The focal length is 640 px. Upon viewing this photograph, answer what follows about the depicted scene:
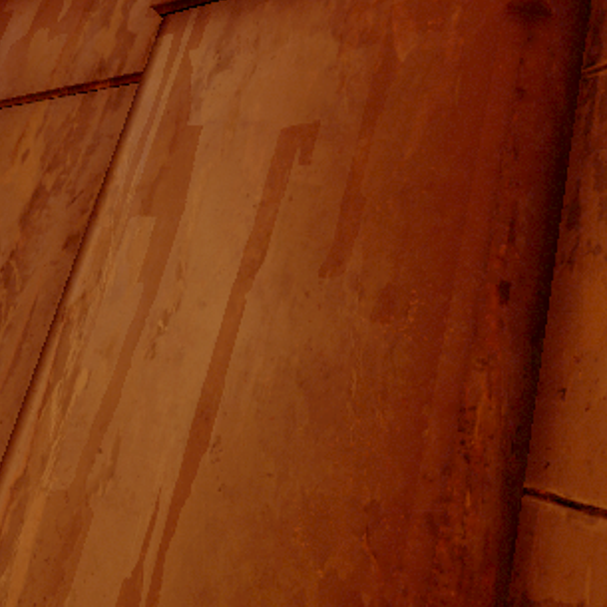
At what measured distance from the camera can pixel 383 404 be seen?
91cm

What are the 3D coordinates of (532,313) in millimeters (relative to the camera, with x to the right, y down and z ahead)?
(338, 12, 908)

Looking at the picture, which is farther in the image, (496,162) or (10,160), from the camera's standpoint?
(10,160)

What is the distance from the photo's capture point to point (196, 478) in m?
1.08

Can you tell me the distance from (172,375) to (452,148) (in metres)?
0.63

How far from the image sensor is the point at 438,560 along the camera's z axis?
0.83 meters

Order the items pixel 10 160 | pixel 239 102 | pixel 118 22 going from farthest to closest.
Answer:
pixel 10 160 → pixel 118 22 → pixel 239 102

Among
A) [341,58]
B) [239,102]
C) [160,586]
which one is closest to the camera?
[160,586]

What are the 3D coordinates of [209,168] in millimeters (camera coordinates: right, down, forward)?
(-184, -281, 1298)

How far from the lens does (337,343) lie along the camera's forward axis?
99 centimetres

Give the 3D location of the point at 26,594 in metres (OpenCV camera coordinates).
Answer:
(-0.48, 0.50, 1.25)

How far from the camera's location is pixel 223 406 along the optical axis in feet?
3.57

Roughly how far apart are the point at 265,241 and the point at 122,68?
1277 mm

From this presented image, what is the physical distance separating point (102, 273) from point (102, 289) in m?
0.04

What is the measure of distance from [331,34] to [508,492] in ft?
2.87

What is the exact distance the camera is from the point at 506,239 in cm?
90

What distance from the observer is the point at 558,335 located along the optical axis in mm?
901

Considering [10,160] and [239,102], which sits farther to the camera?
[10,160]

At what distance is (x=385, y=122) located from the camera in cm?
105

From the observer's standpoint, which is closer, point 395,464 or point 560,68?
point 395,464

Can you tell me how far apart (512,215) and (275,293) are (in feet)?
1.36

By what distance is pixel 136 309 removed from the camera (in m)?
1.30

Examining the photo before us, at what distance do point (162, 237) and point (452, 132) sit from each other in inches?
25.4
